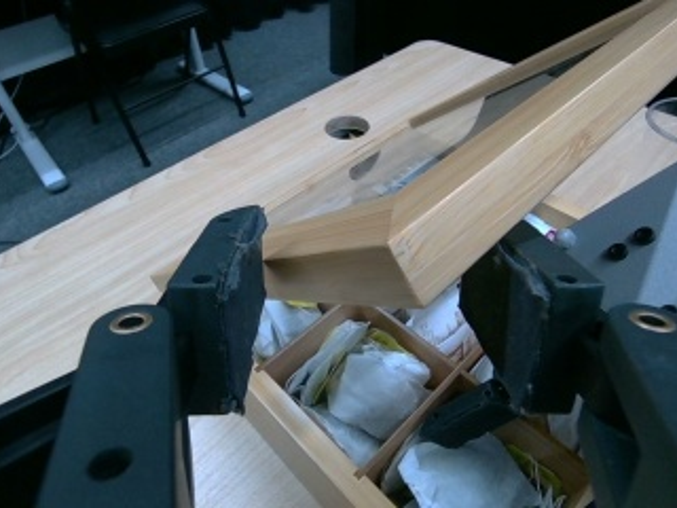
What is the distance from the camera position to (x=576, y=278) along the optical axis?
80mm

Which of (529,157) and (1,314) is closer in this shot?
(529,157)

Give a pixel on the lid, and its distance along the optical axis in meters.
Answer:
[540, 136], 0.098 meters

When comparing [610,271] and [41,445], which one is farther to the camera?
[610,271]

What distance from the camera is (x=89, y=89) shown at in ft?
6.339

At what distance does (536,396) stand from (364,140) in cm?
43.9

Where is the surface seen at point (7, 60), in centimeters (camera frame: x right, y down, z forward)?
(-115.1, -67.4, 157.3)

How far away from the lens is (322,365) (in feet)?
0.759

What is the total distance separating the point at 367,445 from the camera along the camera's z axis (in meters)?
0.232

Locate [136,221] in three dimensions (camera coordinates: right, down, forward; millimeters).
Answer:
(-187, -30, 421)

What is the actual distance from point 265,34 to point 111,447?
8.765ft

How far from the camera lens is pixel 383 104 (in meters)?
0.547

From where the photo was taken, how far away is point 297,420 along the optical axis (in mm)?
208

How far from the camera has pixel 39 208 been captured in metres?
1.513

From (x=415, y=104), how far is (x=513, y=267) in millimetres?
490

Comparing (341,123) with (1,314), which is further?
(341,123)

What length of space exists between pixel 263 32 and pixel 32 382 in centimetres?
249.8

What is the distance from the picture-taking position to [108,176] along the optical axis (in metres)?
1.620
